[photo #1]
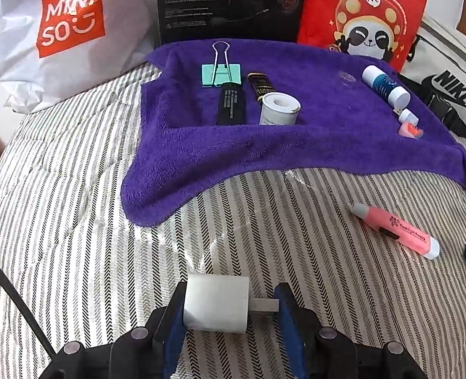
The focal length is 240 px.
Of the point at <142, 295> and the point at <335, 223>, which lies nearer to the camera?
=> The point at <142, 295> is nearer the lens.
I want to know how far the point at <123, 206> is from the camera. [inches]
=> 5.4 inches, roughly.
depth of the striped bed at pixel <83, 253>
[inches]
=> It's about 5.0 inches away.
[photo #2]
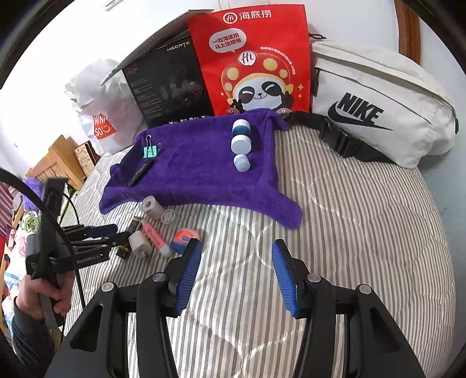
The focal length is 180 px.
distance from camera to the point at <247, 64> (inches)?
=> Close to 11.3 inches.
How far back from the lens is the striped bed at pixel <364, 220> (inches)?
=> Its depth is about 8.0 inches.
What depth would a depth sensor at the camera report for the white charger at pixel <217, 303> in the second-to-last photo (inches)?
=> 3.6 inches or so.
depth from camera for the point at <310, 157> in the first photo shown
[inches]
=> 6.5 inches or so.
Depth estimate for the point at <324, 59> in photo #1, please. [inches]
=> About 11.4 inches from the camera.
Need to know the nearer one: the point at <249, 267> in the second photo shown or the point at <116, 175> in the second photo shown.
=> The point at <249, 267> in the second photo shown is closest.
